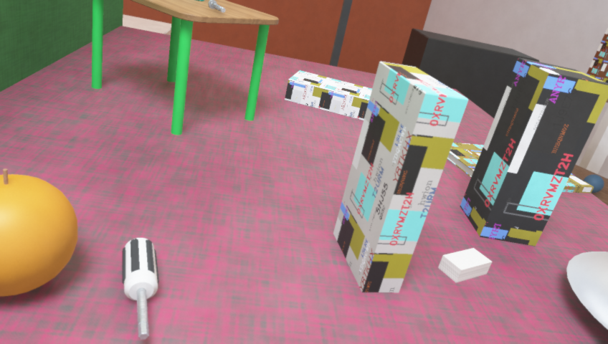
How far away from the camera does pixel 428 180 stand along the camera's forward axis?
14.34 inches

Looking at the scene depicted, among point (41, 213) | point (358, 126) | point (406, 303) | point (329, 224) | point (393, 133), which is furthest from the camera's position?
point (358, 126)

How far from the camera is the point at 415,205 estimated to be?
37.3 cm

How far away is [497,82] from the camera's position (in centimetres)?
205.9

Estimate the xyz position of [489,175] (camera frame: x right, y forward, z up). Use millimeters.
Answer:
(213, 541, -5)

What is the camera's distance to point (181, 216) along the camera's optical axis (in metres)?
0.454

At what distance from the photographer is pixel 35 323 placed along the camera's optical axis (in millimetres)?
306

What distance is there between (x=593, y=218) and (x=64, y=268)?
2.157 feet

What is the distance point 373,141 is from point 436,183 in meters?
0.067

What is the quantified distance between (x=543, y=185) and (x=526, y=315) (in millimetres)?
158

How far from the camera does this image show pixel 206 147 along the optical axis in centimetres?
60.9

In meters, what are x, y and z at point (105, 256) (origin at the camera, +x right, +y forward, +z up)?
(-0.160, 0.379, -0.068)

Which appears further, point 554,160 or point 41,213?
point 554,160

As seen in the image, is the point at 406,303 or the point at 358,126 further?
the point at 358,126

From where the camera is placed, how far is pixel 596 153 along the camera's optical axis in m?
2.047

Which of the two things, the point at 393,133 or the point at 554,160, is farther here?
the point at 554,160

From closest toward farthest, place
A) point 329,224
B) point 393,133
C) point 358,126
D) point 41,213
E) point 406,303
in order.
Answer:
point 41,213 → point 393,133 → point 406,303 → point 329,224 → point 358,126

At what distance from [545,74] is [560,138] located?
72 millimetres

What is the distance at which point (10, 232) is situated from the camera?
286 mm

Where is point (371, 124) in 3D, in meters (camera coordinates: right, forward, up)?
(0.059, 0.412, 0.042)

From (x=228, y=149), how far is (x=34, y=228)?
33.8 cm

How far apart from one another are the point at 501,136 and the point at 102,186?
16.99 inches

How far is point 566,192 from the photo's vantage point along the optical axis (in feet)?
2.400
